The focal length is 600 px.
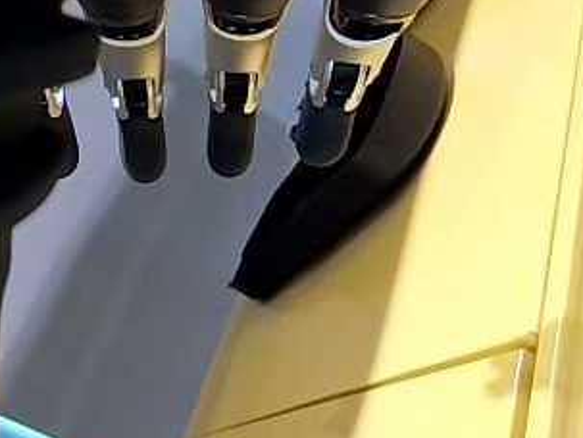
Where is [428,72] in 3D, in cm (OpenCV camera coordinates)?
(7.5, -8.2, 36.5)

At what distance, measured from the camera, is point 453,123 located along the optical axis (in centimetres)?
35.0

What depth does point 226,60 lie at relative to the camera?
6.41 inches

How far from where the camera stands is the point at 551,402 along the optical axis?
0.618 feet

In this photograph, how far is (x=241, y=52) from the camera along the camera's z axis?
0.16m

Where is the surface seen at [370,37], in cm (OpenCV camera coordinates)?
(1.7, -4.0, 14.3)

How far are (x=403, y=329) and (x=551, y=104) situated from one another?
0.11 metres

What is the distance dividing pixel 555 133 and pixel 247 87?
0.462 feet

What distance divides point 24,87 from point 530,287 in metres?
0.20

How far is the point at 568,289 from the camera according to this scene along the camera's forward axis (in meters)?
0.21

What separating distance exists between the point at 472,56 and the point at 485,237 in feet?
0.49

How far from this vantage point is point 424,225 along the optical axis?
317 millimetres

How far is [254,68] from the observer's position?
6.60 inches

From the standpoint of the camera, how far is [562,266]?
0.21 meters

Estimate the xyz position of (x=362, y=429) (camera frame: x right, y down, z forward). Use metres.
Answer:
(0.031, 0.093, 0.268)

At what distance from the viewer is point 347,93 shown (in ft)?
0.52

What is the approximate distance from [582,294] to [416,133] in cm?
16.1
